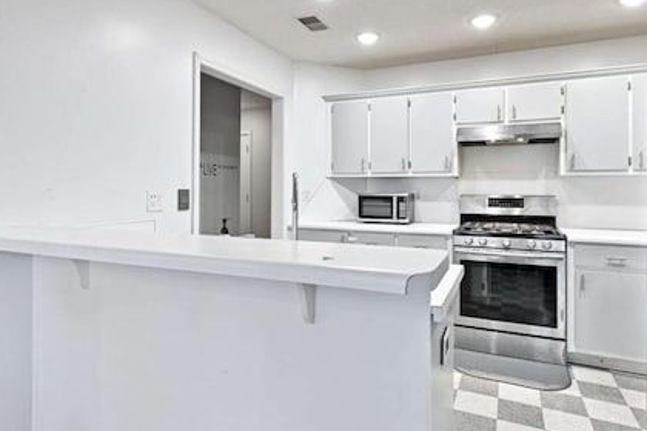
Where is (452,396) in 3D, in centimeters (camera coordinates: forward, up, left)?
(149, -62, -45)

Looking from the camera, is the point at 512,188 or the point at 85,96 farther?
the point at 512,188

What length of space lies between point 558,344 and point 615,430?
2.80 feet

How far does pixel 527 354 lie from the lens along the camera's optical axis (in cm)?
309

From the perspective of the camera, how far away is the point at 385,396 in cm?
119

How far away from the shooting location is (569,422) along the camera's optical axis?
89.5 inches

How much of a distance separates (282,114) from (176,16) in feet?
4.68

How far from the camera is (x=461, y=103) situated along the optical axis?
11.6ft

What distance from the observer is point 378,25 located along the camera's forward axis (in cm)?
309

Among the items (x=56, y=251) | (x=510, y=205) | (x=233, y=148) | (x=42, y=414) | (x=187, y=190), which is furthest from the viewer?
(x=233, y=148)

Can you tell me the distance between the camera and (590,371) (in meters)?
2.93

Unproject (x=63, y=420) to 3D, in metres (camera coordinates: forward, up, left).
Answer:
(1.80, -0.84, 1.07)

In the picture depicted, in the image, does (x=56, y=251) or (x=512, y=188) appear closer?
(x=56, y=251)

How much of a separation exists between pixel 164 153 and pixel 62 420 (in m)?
1.42

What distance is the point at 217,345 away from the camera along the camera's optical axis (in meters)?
1.42

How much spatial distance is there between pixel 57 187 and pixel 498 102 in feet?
10.3

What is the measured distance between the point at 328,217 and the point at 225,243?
9.45 ft

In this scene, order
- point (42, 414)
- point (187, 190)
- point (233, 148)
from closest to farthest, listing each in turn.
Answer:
point (42, 414), point (187, 190), point (233, 148)

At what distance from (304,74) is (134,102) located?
6.68 ft

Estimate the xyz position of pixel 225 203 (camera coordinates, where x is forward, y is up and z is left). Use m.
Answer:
(4.19, 0.12, 0.96)

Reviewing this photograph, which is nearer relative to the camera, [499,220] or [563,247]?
[563,247]

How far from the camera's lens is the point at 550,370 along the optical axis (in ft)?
9.63

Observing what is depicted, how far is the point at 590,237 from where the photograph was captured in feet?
9.70
